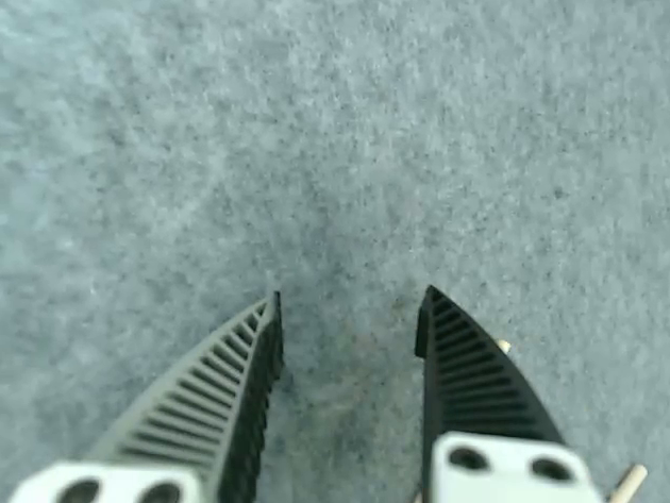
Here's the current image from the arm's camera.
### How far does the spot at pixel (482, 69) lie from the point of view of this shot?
15.7 centimetres

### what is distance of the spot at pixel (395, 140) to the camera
14.0 centimetres

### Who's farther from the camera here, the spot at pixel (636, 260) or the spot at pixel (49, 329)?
the spot at pixel (636, 260)

